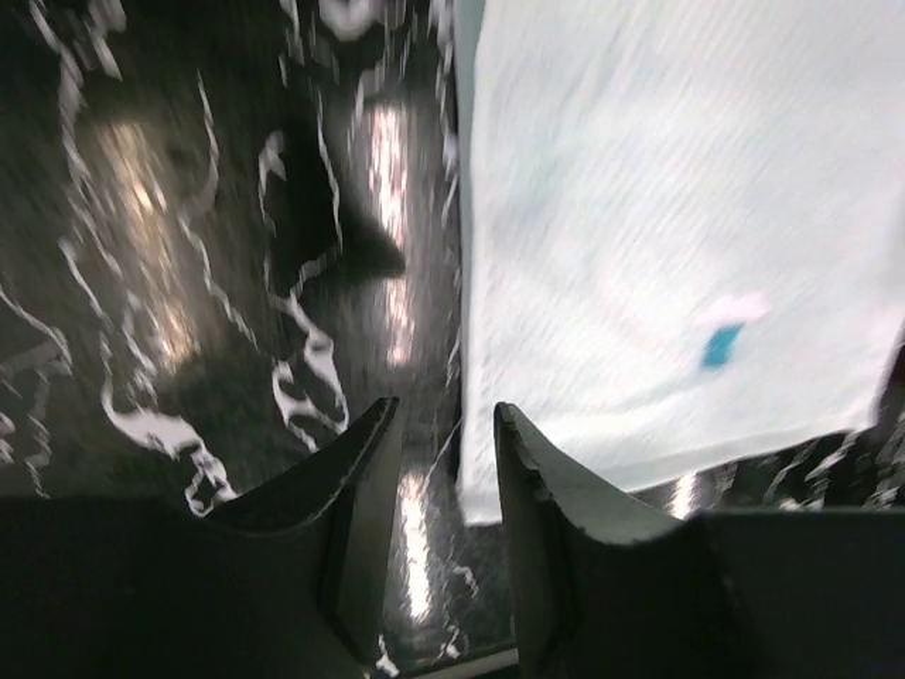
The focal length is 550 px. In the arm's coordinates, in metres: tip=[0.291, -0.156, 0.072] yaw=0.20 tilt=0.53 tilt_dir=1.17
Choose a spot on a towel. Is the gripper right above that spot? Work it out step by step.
Towel: at (686, 300)
Where the gripper would land: (395, 327)
Offset right in the picture ≈ 0.122 m
Offset up in the picture ≈ 0.002 m
Picture right, in the arm's axes = (cos(yaw), sin(yaw)) = (cos(0.20), sin(0.20)) = (0.980, 0.199)
Picture up, in the arm's axes = (-sin(yaw), cos(yaw)) = (-0.199, 0.980)
Move = offset right * picture right + offset up * picture up = 0.122 * (0.980, 0.199) + 0.002 * (-0.199, 0.980) = (0.119, 0.026) m
Goal = tip + move = (0.291, -0.156) + (0.119, 0.026) = (0.410, -0.130) m
Length of the move = sqrt(0.119^2 + 0.026^2) = 0.122 m
Lined up (within 0.02 m)? 0.122 >= 0.02, so no
